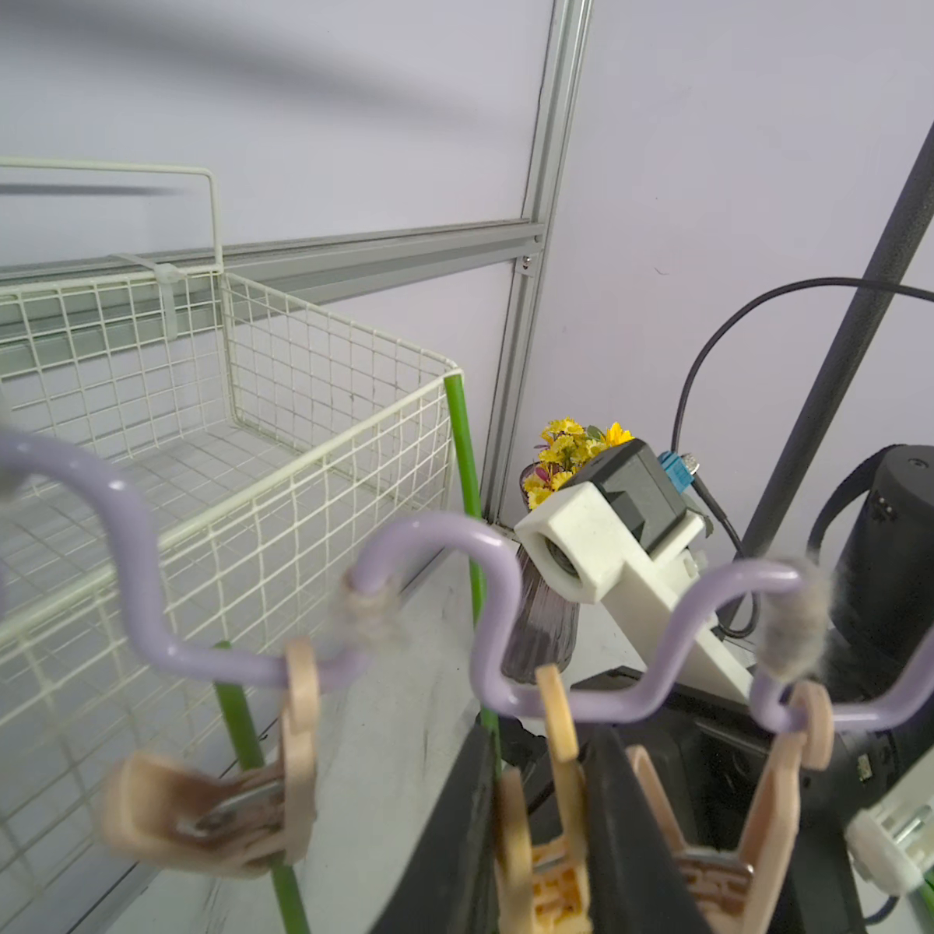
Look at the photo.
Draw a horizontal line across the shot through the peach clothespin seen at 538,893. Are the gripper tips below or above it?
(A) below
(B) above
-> (B) above
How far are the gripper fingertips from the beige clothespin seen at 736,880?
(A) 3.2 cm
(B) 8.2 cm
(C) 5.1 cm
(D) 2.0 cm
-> (C) 5.1 cm
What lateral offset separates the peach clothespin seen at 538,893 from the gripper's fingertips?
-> 0.1 cm left
